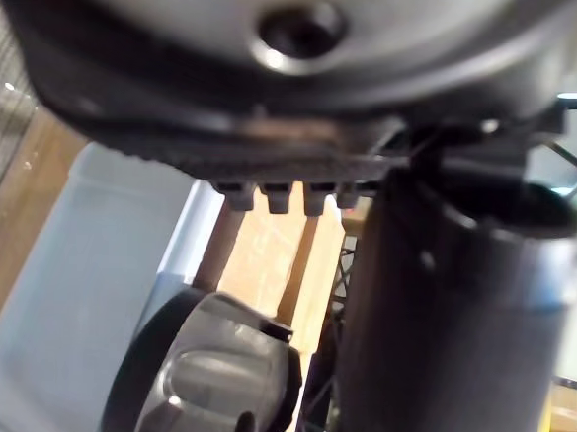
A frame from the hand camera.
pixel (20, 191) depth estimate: 52.7 cm.
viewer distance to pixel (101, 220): 35.3 cm.
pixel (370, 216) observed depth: 5.9 cm.
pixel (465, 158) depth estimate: 4.8 cm.
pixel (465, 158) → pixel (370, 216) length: 2.0 cm.
